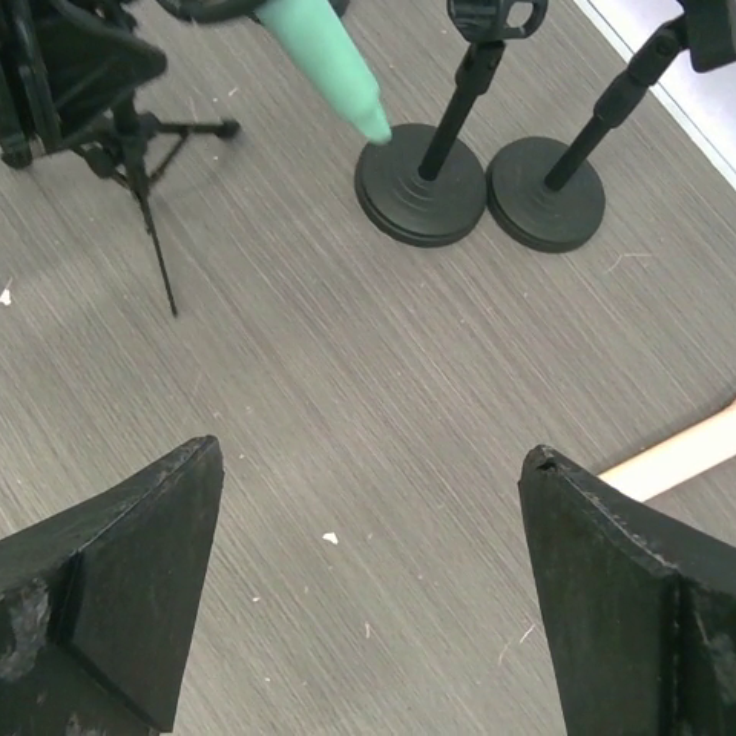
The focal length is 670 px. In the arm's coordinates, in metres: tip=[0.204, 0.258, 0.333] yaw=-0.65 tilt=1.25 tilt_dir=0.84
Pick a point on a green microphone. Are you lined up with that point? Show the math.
Green microphone: pixel (347, 95)
Spot straight below the gripper: (270, 572)
Gap right in the picture ≈ 0.017 m
Gap up in the picture ≈ 0.243 m
Picture right, in the arm's axes = (cos(yaw), sin(yaw)) = (cos(-0.65), sin(-0.65)) = (0.796, -0.605)
Picture up, in the arm's axes = (-sin(yaw), cos(yaw)) = (0.605, 0.796)
Move = gap right × picture right + gap up × picture up = 0.017 × (0.796, -0.605) + 0.243 × (0.605, 0.796) = (0.161, 0.183) m
Target = tip + move = (0.204, 0.258) + (0.161, 0.183) = (0.365, 0.441) m
Distance to move = √(0.161² + 0.183²) = 0.244 m
Lined up (within 0.02 m)? 0.244 ≥ 0.02, so no
